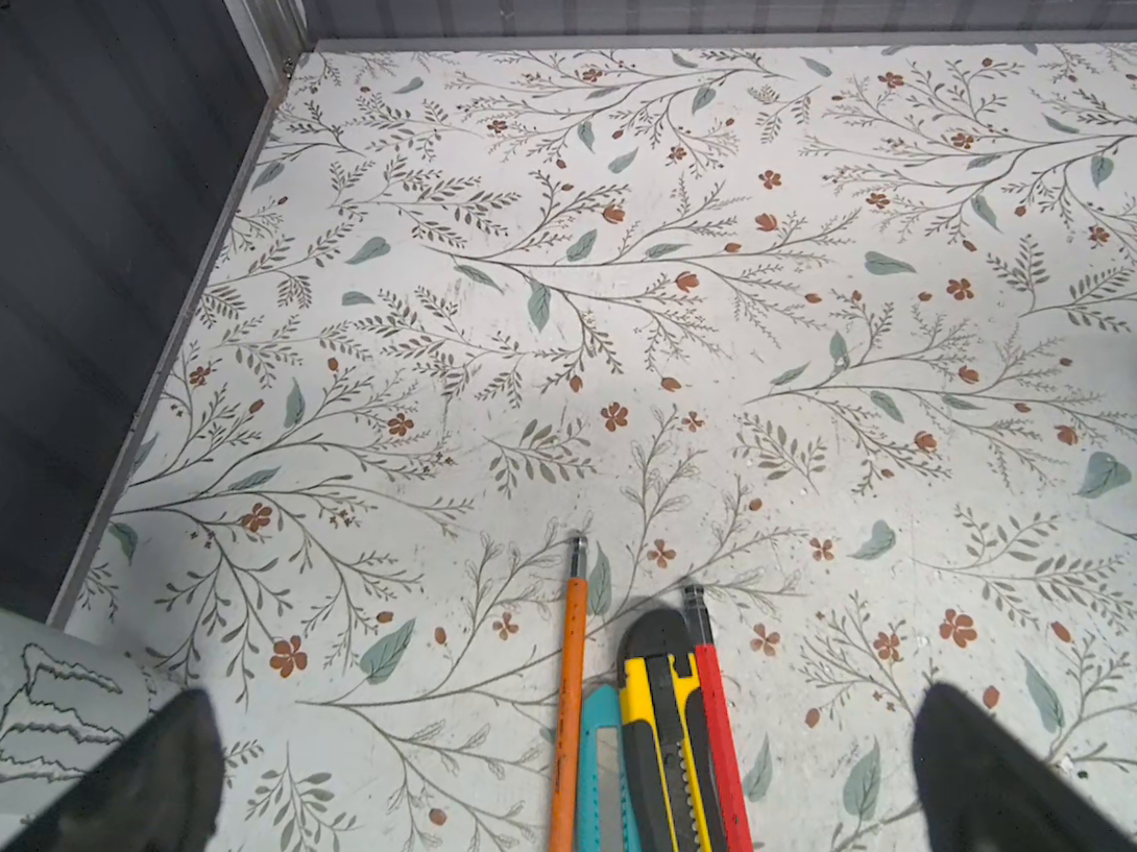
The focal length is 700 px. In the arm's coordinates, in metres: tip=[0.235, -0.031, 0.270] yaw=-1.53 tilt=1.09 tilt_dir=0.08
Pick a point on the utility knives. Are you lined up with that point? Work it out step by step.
Utility knives: pixel (668, 783)
Going straight down, the gripper lands at: (602, 828)
Offset right in the picture ~ 0.030 m
Offset up in the picture ~ 0.014 m
Picture right, in the arm's axes = (cos(yaw), sin(yaw)) = (cos(-1.53), sin(-1.53)) = (0.041, -0.999)
Picture up, in the arm's axes = (-sin(yaw), cos(yaw)) = (0.999, 0.041)
Move = offset right * picture right + offset up * picture up = 0.030 * (0.041, -0.999) + 0.014 * (0.999, 0.041) = (0.015, -0.029) m
New position = tip + move = (0.235, -0.031) + (0.015, -0.029) = (0.250, -0.060) m
Length of the move = sqrt(0.015**2 + (-0.029)**2) = 0.033 m
Lined up (within 0.02 m)? 0.033 >= 0.02, so no
